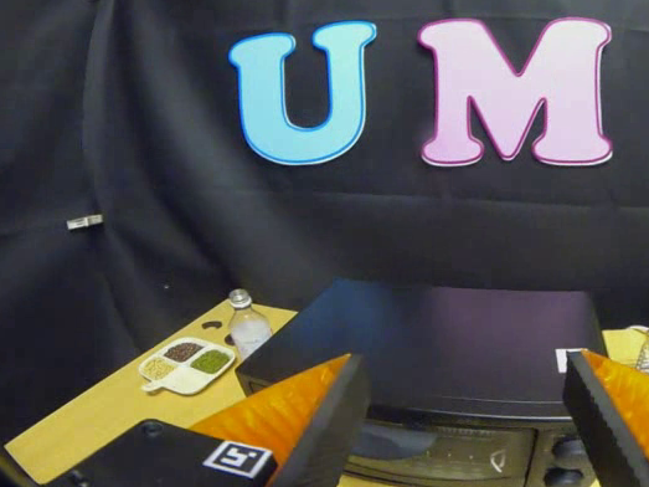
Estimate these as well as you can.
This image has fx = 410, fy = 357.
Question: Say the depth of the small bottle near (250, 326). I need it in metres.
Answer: ~0.51 m

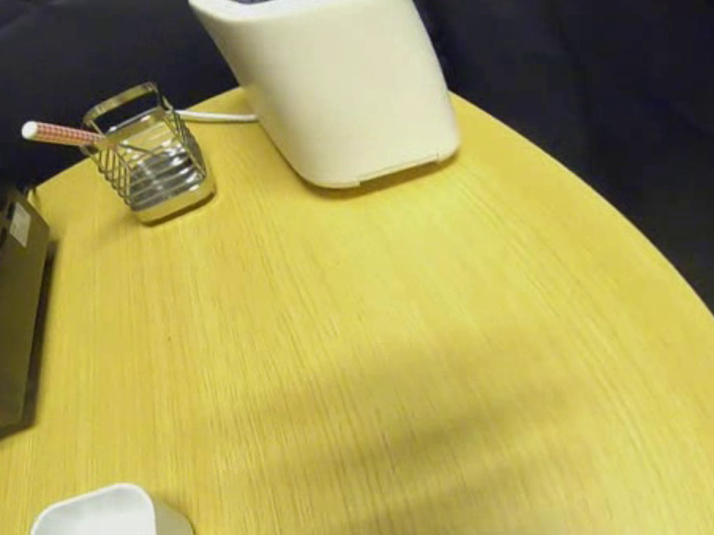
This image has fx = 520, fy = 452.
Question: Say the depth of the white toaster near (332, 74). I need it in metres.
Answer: ~0.30 m

